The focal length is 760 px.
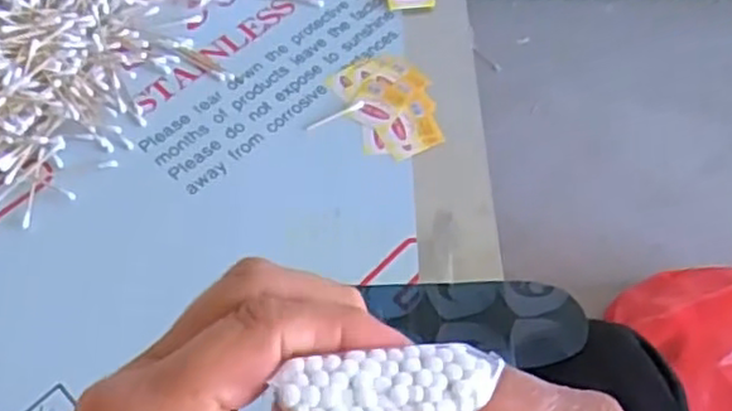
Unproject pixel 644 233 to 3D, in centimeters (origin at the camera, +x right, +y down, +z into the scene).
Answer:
(37.4, 3.8, 102.8)

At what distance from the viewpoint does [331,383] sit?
0.626ft

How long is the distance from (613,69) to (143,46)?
864 millimetres

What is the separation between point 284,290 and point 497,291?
0.32 meters

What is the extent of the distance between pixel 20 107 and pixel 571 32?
0.96 meters

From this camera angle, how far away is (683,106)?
1200 millimetres

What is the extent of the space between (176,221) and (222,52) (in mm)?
159

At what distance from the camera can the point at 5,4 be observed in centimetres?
58.8

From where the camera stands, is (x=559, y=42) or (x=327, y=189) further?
(x=559, y=42)

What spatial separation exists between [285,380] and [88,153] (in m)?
0.43

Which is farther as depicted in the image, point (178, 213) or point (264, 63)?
point (264, 63)

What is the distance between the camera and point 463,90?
60.1 centimetres

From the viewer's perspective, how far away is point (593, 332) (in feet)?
1.65

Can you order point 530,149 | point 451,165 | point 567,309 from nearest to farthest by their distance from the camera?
point 567,309 → point 451,165 → point 530,149

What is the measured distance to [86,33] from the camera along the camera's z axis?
0.60m

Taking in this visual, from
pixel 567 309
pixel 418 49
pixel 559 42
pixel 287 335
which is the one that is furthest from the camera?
pixel 559 42

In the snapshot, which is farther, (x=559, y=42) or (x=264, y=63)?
(x=559, y=42)

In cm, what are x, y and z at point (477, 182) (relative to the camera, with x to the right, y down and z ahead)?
(8.2, -1.7, 55.8)

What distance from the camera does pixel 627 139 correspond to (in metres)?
1.15

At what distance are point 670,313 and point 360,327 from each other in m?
0.73

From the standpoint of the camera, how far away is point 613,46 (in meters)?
1.26

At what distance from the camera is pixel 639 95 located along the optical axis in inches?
47.51

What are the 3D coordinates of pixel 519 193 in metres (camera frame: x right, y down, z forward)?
(0.216, -0.017, 1.075)
